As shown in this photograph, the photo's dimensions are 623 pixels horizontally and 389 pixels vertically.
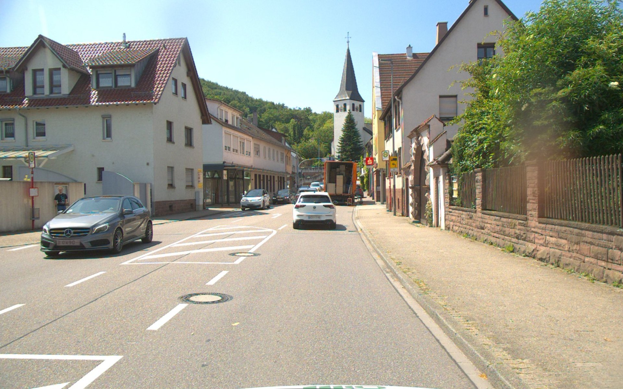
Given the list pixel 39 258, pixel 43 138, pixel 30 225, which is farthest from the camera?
pixel 43 138

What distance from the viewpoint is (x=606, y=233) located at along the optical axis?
7759mm

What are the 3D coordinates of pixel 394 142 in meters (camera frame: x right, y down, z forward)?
(4.85, -2.91, 32.66)

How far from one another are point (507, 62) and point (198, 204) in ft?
102

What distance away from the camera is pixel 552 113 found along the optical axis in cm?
1071

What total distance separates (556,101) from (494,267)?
3631 millimetres

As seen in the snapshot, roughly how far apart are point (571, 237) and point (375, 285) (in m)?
3.38

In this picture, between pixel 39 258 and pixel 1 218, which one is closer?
pixel 39 258

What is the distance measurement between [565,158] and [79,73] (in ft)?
105

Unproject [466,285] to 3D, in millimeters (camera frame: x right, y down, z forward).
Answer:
(2266, 1363, 7923)

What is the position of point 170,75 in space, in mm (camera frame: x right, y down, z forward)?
(-9460, -7128, 33867)

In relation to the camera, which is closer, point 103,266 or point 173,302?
point 173,302

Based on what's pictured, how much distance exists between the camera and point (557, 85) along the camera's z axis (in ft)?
34.7

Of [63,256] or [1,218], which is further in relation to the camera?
[1,218]

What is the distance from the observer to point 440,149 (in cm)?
2001

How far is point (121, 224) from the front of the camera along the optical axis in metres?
13.6

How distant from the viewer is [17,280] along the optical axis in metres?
9.63

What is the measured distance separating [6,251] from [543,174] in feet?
47.2

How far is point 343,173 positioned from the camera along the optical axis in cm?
5289

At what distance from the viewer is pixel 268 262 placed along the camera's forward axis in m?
11.3

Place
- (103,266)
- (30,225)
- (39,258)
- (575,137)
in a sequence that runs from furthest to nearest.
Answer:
(30,225) → (39,258) → (103,266) → (575,137)

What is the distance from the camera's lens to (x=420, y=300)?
7.40 m

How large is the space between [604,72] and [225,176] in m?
40.5
